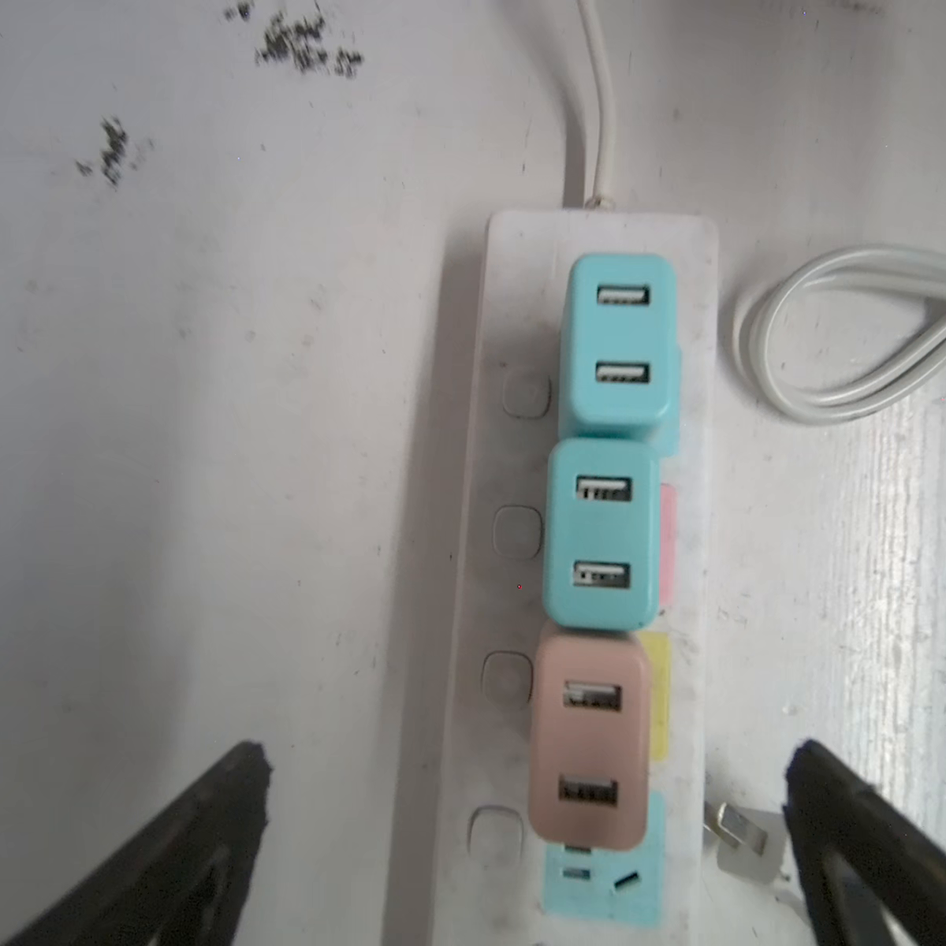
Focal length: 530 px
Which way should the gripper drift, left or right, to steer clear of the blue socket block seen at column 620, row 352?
left

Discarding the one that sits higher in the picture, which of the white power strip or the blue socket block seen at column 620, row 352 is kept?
the white power strip

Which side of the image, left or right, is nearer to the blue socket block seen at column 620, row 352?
right

